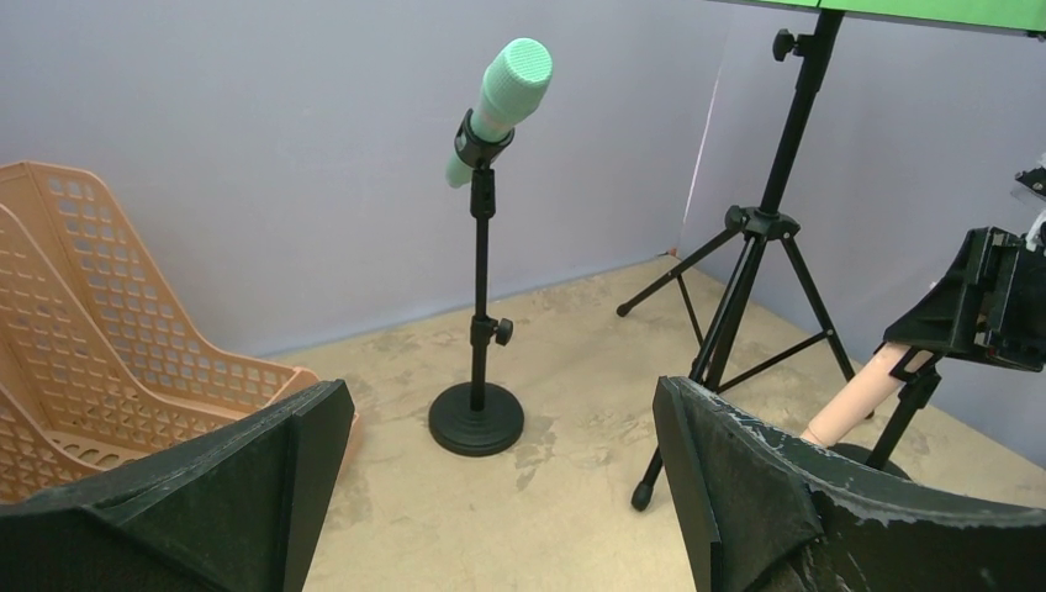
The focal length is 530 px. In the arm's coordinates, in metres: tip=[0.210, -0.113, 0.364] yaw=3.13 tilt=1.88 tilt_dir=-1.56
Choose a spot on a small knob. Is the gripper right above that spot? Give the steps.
Small knob: pixel (502, 333)
Where the gripper would land: below the image
Gap right in the image ≈ -0.005 m
Gap up in the image ≈ 0.339 m
Image right, in the arm's axes = (cos(yaw), sin(yaw)) = (cos(3.13), sin(3.13)) = (-1.000, 0.012)
Image up, in the arm's axes = (-sin(yaw), cos(yaw)) = (-0.012, -1.000)
Move = gap right × image right + gap up × image up = -0.005 × (-1.000, 0.012) + 0.339 × (-0.012, -1.000) = (0.001, -0.339) m
Goal = tip + move = (0.210, -0.113) + (0.001, -0.339) = (0.211, -0.452) m
Distance to move = √(0.001² + (-0.339)²) = 0.339 m
Lined up (within 0.02 m)? 0.339 ≥ 0.02, so no
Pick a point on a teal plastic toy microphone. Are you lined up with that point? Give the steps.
Teal plastic toy microphone: pixel (517, 77)
Where the gripper would land: below the image
Gap right in the image ≈ -0.004 m
Gap up in the image ≈ 0.266 m
Image right, in the arm's axes = (cos(yaw), sin(yaw)) = (cos(3.13), sin(3.13)) = (-1.000, 0.012)
Image up, in the arm's axes = (-sin(yaw), cos(yaw)) = (-0.012, -1.000)
Move = gap right × image right + gap up × image up = -0.004 × (-1.000, 0.012) + 0.266 × (-0.012, -1.000) = (0.001, -0.266) m
Goal = tip + move = (0.210, -0.113) + (0.001, -0.266) = (0.211, -0.379) m
Distance to move = √(0.001² + (-0.266)²) = 0.266 m
Lined up (within 0.02 m)? 0.266 ≥ 0.02, so no
